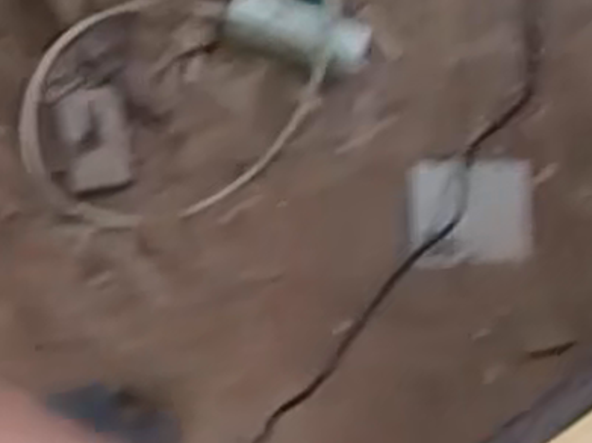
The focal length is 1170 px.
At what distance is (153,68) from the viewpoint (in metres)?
1.377

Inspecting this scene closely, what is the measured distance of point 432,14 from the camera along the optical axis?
1400mm

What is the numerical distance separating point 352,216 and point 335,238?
0.102 feet

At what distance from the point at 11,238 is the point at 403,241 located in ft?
1.465

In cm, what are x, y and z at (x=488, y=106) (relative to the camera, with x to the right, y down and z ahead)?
(22.3, -13.3, 136.9)

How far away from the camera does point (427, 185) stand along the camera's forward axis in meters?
1.342

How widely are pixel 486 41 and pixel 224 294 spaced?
1.405 ft

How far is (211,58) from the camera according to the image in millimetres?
1374

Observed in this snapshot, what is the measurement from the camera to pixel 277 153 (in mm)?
1354

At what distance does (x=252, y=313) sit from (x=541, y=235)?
33.9 cm

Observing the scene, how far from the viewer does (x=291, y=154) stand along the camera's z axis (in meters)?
1.357

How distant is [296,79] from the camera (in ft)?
4.524

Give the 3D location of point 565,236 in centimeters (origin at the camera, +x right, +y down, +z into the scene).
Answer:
(30.6, 1.8, 132.9)

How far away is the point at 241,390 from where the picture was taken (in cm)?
128.3

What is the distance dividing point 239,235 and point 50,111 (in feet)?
0.843

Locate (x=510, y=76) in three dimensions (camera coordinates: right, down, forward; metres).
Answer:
(0.252, -0.169, 1.382)

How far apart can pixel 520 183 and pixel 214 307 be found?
37.7 centimetres

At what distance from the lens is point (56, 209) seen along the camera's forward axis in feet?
4.387
